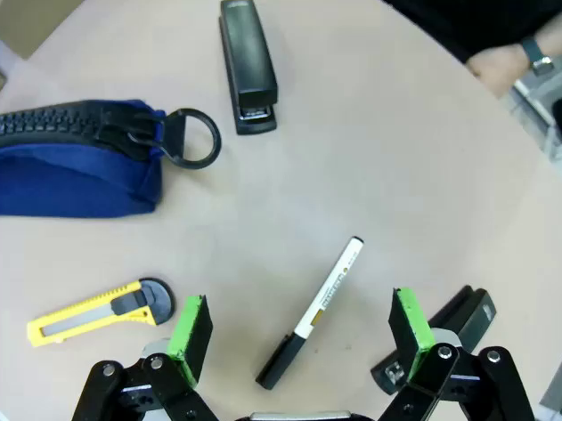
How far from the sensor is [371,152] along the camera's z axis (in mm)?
264

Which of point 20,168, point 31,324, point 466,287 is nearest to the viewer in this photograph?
point 20,168

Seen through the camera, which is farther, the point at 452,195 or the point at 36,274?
the point at 452,195

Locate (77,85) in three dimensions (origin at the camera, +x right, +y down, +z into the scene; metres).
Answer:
(-0.186, -0.115, 0.242)

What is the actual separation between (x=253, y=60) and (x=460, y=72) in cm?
22.8

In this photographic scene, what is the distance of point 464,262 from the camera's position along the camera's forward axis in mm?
263

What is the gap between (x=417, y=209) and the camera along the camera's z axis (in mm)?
263

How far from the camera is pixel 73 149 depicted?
155 millimetres

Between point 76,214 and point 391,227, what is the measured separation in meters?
0.25

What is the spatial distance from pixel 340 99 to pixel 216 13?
0.14 meters

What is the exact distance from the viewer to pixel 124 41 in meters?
0.25

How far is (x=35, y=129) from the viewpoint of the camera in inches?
5.80

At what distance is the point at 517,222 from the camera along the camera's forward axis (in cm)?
27.6

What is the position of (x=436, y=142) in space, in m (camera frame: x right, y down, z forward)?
(0.144, -0.063, 0.273)

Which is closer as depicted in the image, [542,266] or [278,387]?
[278,387]

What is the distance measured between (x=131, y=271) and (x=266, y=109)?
16.4 centimetres

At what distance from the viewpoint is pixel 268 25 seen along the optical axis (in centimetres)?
26.8

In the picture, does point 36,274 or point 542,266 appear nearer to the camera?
point 36,274

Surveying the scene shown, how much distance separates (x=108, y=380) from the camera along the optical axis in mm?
81

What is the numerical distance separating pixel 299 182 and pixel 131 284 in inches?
5.98

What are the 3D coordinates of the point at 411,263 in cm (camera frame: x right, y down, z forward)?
(11.0, 4.4, 25.7)

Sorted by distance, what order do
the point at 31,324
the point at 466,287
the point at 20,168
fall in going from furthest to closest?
the point at 466,287 → the point at 31,324 → the point at 20,168

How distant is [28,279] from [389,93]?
363 millimetres
